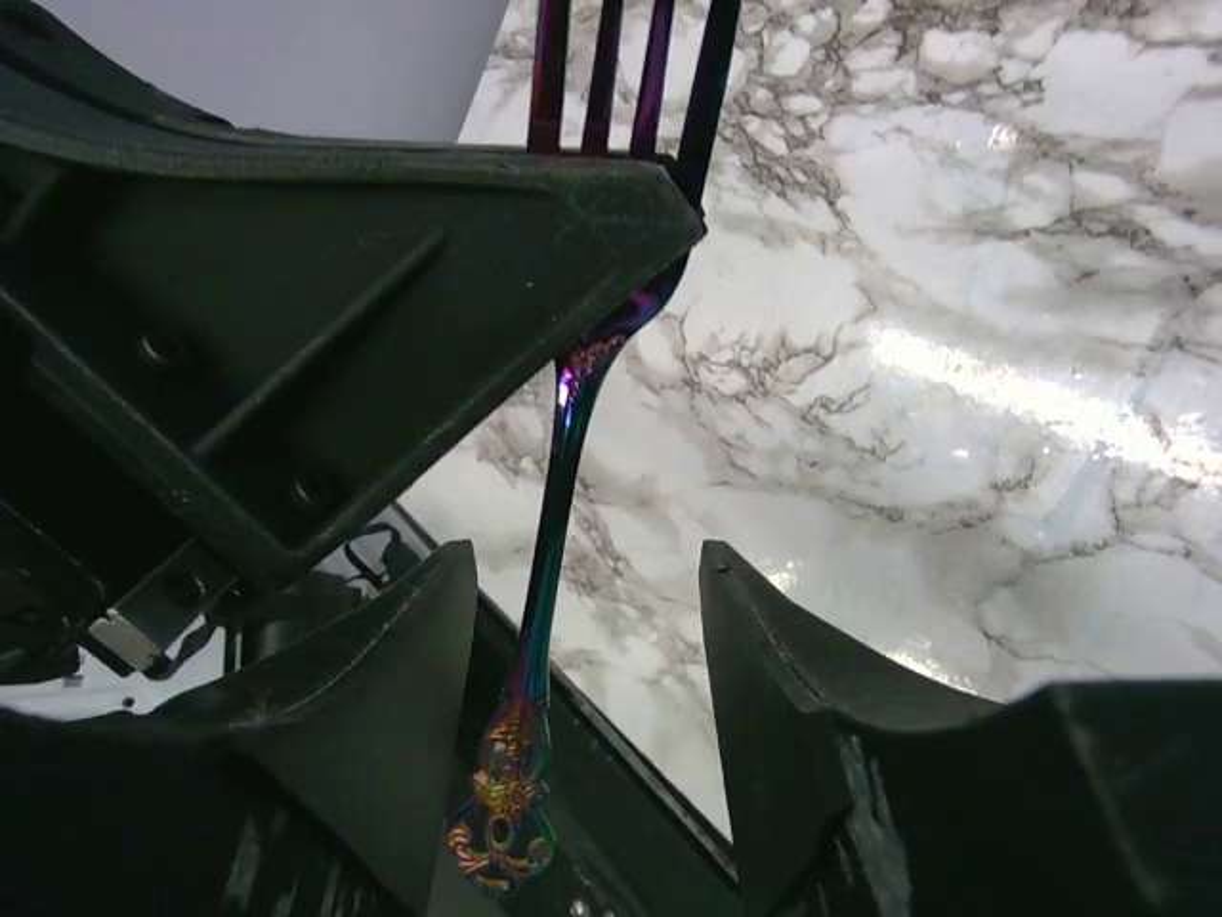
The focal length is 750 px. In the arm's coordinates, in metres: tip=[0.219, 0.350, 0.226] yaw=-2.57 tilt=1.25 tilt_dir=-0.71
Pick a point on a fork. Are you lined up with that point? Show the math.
Fork: at (503, 839)
Where the gripper would land, going straight down: (585, 561)
Gap right in the picture ~ -0.036 m
Gap up in the picture ~ -0.056 m
Picture right, in the arm's axes = (cos(yaw), sin(yaw)) = (cos(-2.57), sin(-2.57)) = (-0.841, -0.541)
Picture up, in the arm's axes = (-sin(yaw), cos(yaw)) = (0.541, -0.841)
Move = gap right * picture right + gap up * picture up = -0.036 * (-0.841, -0.541) + (-0.056) * (0.541, -0.841) = (0.000, 0.067) m
Target = tip + move = (0.219, 0.350) + (0.000, 0.067) = (0.219, 0.417) m
Length of the move = sqrt(0.000**2 + 0.067**2) = 0.067 m
Lined up (within 0.02 m)? 0.067 >= 0.02, so no
